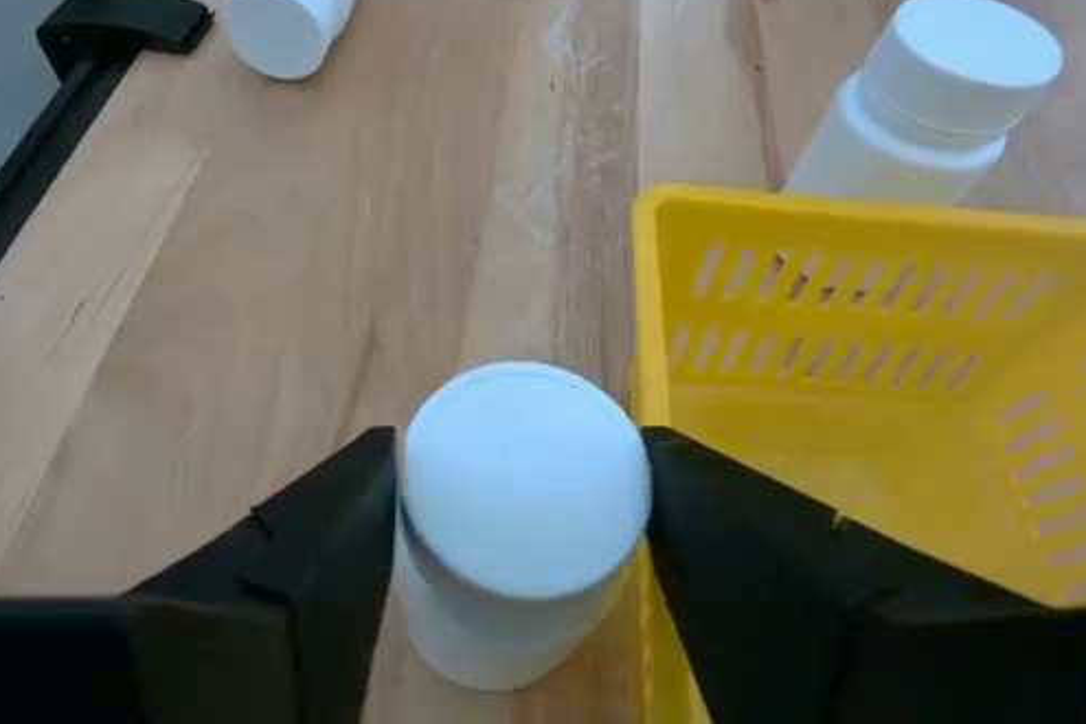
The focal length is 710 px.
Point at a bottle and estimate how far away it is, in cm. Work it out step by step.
Position in the image: (962, 66)
Edge pixels: (860, 71), (991, 163)
Size in pixels = sqrt((991 - 860)**2 + (163 - 71)**2) = 160 px
Real size ~ 3.7 cm
Depth = focal length * real size / size in pixels = 710 * 3.7 / 160 = 16.4 cm
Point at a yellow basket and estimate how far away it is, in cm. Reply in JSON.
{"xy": [894, 347], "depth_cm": 16.6}
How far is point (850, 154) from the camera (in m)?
0.177
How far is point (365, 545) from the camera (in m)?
0.083
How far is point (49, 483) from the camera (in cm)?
17.1
